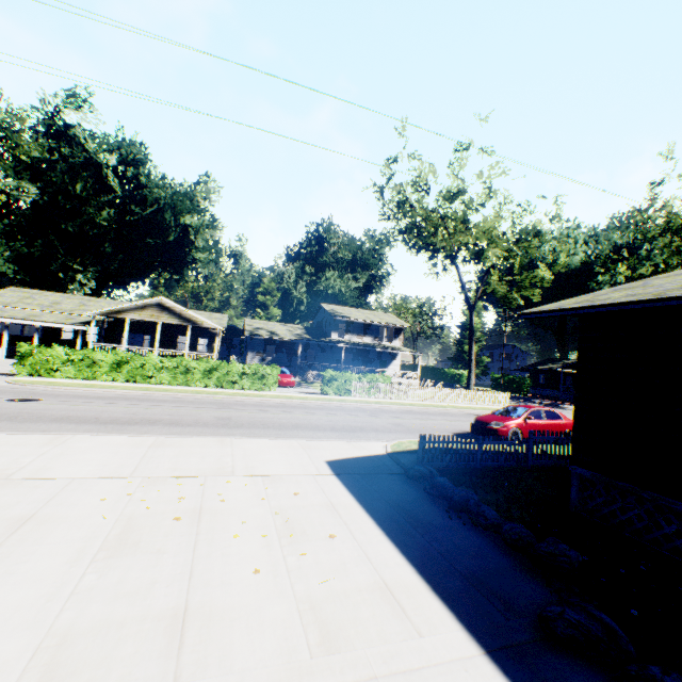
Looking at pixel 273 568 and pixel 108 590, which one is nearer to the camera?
pixel 108 590

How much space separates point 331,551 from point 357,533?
764 millimetres

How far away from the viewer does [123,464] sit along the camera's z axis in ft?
26.0

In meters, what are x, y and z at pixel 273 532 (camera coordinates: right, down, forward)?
(-1.13, 3.18, 5.67)

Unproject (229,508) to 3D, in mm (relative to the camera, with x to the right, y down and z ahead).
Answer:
(-2068, 3117, 6332)

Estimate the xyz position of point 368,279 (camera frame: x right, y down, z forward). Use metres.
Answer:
(4.81, -10.84, 60.34)

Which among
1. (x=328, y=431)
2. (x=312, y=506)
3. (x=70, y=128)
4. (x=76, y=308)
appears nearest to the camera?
(x=312, y=506)

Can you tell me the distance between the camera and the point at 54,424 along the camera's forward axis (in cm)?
1062

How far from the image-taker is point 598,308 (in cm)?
647

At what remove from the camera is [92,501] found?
6090mm

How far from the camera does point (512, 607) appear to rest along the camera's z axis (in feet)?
14.5

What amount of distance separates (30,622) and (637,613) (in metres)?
7.15

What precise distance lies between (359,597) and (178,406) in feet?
44.7

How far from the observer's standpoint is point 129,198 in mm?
54062

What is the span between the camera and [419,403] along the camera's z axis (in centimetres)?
2588

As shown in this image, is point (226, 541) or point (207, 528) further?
point (207, 528)

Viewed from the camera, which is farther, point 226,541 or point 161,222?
point 161,222

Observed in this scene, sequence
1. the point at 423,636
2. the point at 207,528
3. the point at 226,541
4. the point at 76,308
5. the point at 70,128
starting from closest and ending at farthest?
the point at 423,636, the point at 226,541, the point at 207,528, the point at 76,308, the point at 70,128

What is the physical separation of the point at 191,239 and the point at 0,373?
44.5 m

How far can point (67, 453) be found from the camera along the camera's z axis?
8156 mm

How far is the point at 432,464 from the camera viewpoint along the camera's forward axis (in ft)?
32.1

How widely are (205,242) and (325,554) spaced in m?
63.6

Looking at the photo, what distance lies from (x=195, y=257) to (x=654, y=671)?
69.0m
